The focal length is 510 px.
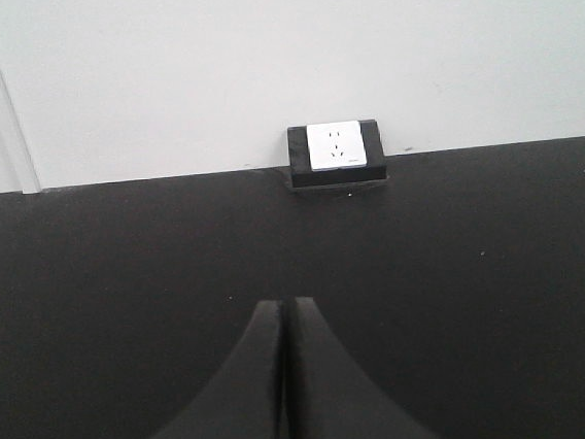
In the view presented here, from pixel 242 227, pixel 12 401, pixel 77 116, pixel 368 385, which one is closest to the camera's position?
pixel 368 385

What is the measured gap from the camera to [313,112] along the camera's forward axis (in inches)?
31.61

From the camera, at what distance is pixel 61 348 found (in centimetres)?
50.1

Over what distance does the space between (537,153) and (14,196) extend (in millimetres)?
830

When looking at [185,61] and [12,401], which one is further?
[185,61]

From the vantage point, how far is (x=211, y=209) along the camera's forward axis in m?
0.725

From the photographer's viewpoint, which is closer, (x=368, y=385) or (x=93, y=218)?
(x=368, y=385)

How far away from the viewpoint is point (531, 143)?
83.7 centimetres

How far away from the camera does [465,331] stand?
1.578ft

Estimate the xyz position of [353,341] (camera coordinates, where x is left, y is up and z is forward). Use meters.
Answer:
(-0.057, -0.114, 0.480)

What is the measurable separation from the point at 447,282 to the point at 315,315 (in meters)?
0.469

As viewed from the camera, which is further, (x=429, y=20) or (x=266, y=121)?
(x=266, y=121)

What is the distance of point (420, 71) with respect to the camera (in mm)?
780

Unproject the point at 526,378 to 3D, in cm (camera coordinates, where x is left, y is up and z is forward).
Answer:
(-19.3, -13.1, 42.9)

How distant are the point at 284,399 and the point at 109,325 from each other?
45.9cm

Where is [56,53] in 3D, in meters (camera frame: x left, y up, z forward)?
(0.344, 0.243, 0.735)

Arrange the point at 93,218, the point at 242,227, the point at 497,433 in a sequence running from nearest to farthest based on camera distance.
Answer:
the point at 497,433
the point at 242,227
the point at 93,218

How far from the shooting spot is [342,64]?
767 mm

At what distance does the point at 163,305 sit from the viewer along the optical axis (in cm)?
54.7

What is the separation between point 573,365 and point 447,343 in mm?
101

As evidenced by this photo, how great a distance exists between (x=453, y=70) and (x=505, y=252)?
332 millimetres

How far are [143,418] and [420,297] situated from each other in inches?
11.30

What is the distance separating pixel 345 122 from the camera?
0.798 meters
